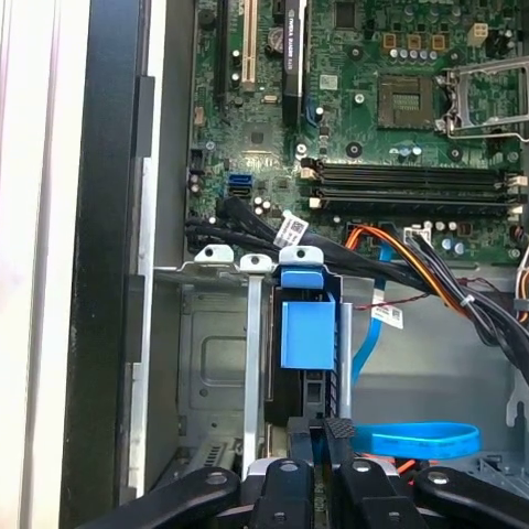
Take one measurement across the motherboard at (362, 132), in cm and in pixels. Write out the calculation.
Real span ≈ 22.3 cm
Edge pixels: (192, 132), (500, 132)
Span in pixels = 500 - 192 = 308 px
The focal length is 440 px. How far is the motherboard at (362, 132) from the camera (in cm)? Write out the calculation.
Distance from the camera = focal length × real span / span in pixels = 440 × 22.3 / 308 = 31.9 cm
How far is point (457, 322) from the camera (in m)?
0.331
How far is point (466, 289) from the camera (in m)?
0.263
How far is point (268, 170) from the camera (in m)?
0.317
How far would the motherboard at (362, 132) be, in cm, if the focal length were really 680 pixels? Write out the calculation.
Distance from the camera = focal length × real span / span in pixels = 680 × 22.3 / 308 = 49.2 cm
